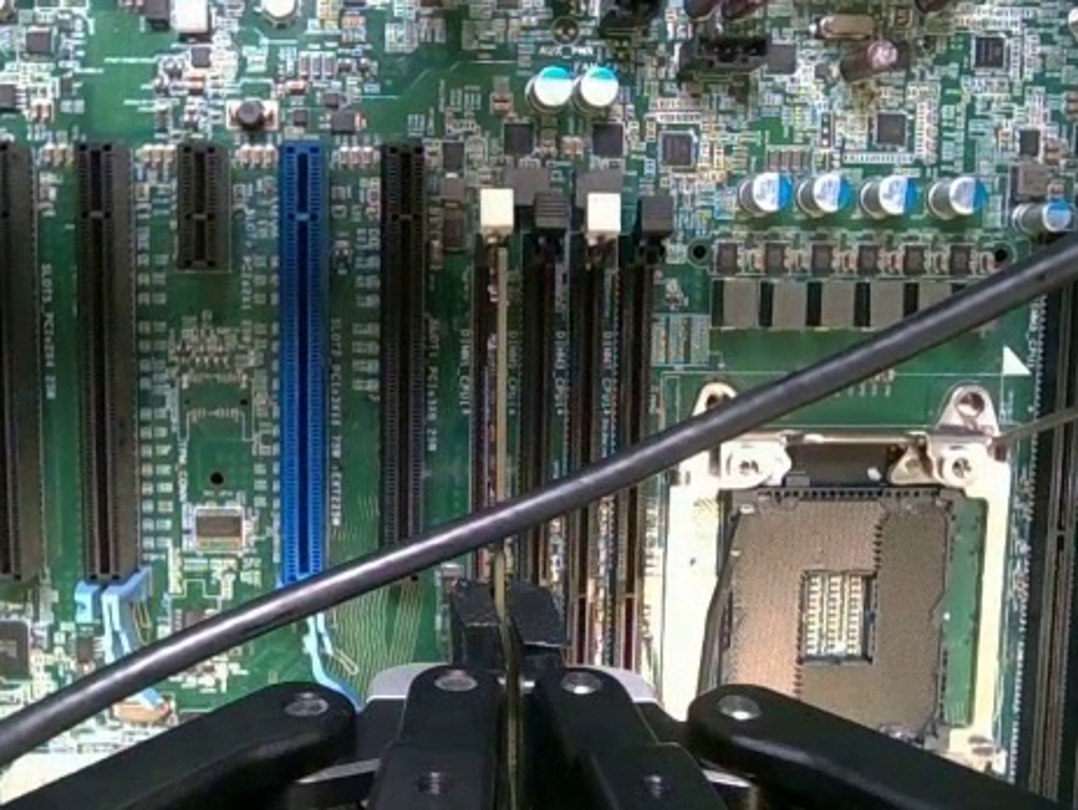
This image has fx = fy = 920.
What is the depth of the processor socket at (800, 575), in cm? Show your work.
True size ≈ 7.9 cm
Edge pixels: (653, 574), (1005, 577)
Apparent size = √((1005 - 653)² + (577 - 574)²) = 352 px
Depth = focal length × true size / apparent size = 920 × 7.9 / 352 = 20.6 cm
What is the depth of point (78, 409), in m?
0.194
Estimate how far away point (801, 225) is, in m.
0.195
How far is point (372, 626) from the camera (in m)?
0.200
